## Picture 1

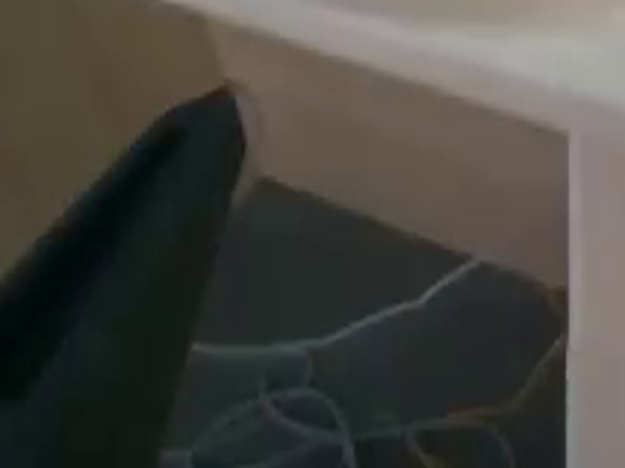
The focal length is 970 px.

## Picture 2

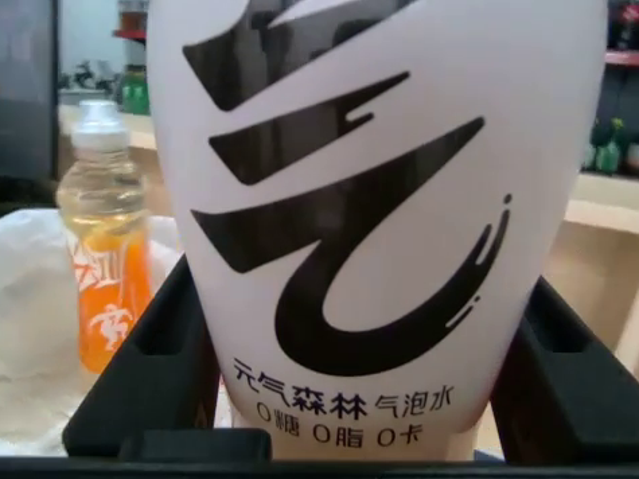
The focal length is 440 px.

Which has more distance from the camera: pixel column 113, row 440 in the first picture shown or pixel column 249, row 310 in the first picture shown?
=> My answer is pixel column 249, row 310 in the first picture shown.
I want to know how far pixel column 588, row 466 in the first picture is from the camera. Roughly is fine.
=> Roughly 53 cm.
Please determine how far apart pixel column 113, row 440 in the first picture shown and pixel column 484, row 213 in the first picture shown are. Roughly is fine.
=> It's about 121 cm.
